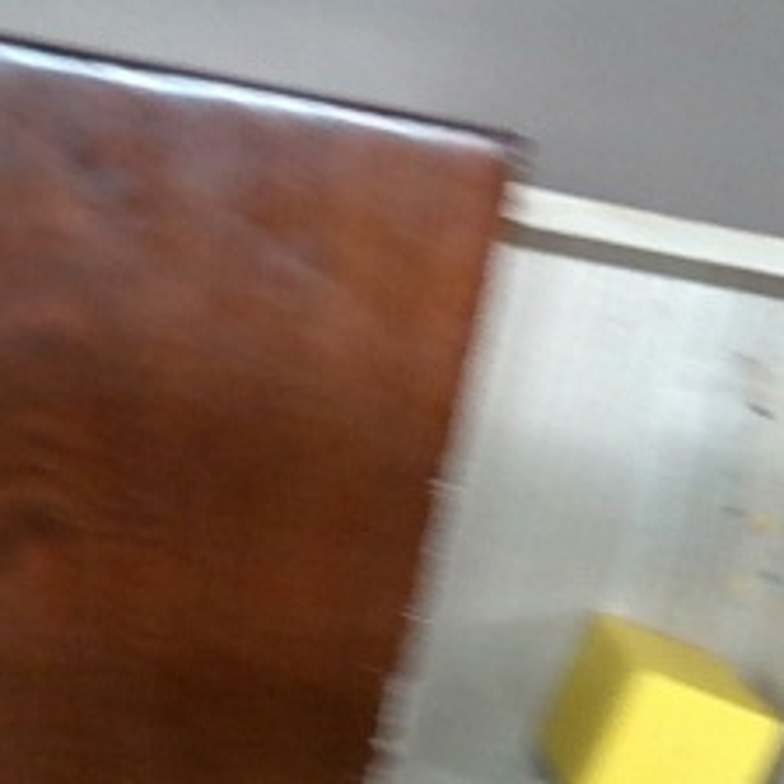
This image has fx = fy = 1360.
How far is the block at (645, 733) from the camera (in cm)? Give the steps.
True size ≈ 6.9 cm
Edges: (555, 697), (769, 783)
Apparent size = √((769 - 555)² + (783 - 697)²) = 231 px
Distance from the camera = focal length · true size / apparent size = 1360 · 6.9 / 231 = 40.6 cm
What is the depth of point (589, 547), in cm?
44.3
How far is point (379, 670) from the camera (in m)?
0.35
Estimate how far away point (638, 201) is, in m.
0.54
